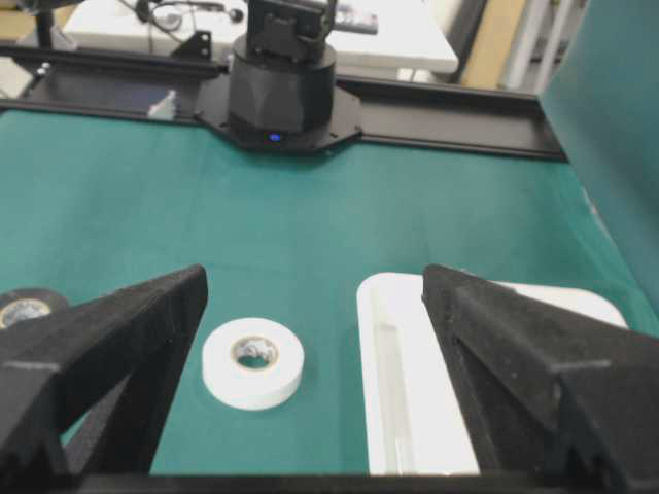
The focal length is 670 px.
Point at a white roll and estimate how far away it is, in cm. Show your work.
Pixel: (245, 388)
Edges: (202, 364), (303, 364)
Apparent span = 303 − 202 = 101 px
True span ≈ 7.3 cm
Depth = focal length × true span ÷ apparent span = 670 × 7.3 ÷ 101 = 48.4 cm
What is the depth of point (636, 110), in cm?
65.4
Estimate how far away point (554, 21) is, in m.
2.62
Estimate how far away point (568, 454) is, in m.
0.09
